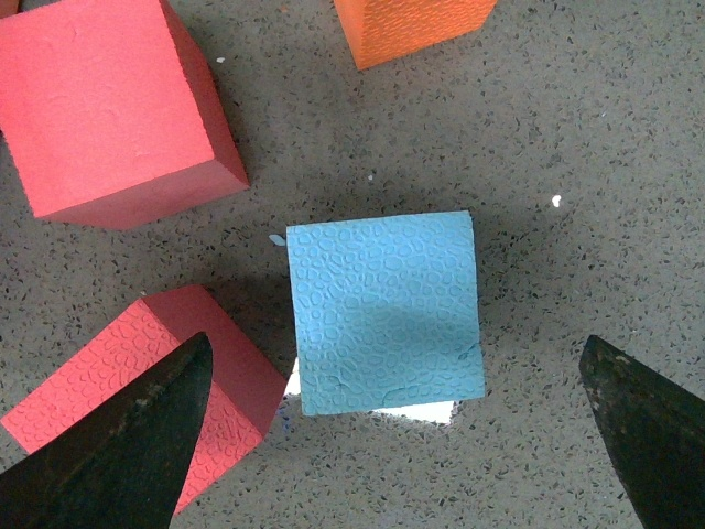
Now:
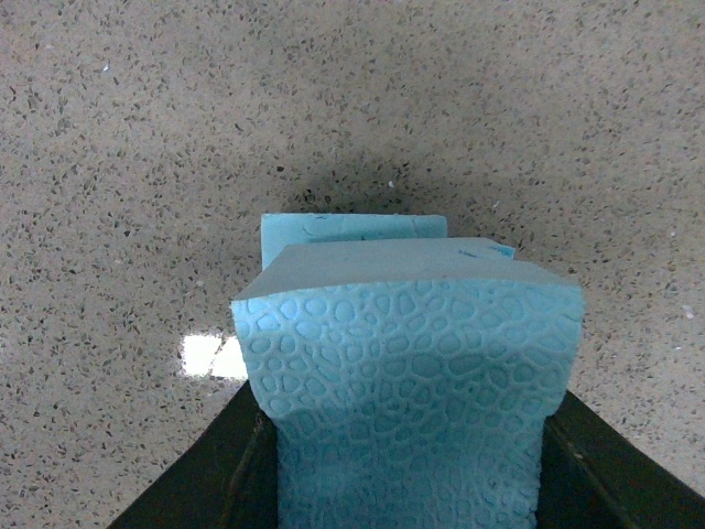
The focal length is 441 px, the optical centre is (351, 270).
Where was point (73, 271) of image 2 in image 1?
[539, 296]
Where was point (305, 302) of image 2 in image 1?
moved
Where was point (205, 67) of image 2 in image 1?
[687, 126]
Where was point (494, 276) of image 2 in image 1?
moved
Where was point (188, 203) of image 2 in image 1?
[652, 247]
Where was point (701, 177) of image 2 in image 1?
out of view
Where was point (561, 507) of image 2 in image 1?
on the gripper
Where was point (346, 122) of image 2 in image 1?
out of view
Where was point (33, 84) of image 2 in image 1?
[537, 119]
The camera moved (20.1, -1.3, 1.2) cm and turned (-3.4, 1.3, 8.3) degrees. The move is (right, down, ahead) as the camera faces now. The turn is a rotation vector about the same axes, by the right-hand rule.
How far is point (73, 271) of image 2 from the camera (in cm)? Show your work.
Same point in image 1: (539, 296)
Lens distortion: small
Corrected for the turn = (539, 296) rotated by (3.4, -1.3, -8.3) degrees = (527, 243)
Disparity in x = 527 - 73 = 454 px
Pixels from centre = 527 - 351 = 176 px
Depth = (focal length * move right - pixels from centre * move ahead) / disparity = (441 * 20.1 - 176 * 1.2) / 454 = (8864.1 - 211.2) / 454 = 8652.9 / 454 = 19.1 cm
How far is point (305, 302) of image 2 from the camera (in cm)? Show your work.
Same point in image 1: it moved, so can't triangulate
Depth ~ 7.0 cm
